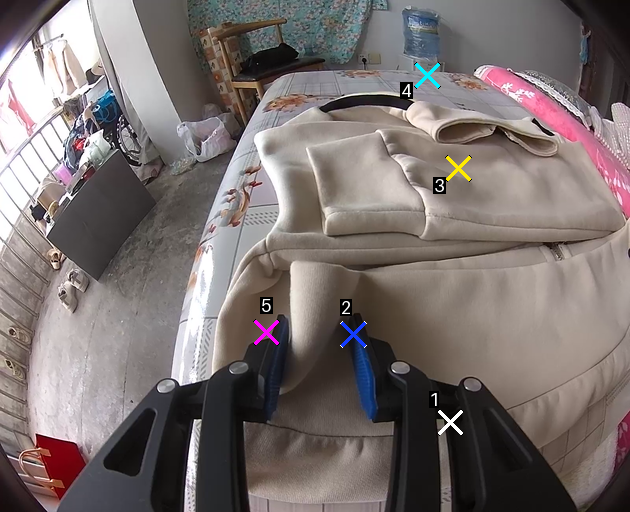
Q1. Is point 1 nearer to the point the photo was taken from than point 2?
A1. yes

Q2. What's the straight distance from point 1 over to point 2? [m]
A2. around 0.056 m

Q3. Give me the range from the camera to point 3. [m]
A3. around 0.174 m

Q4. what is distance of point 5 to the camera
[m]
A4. around 0.131 m

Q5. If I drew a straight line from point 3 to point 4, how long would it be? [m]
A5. around 0.487 m

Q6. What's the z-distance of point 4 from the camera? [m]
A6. around 0.418 m

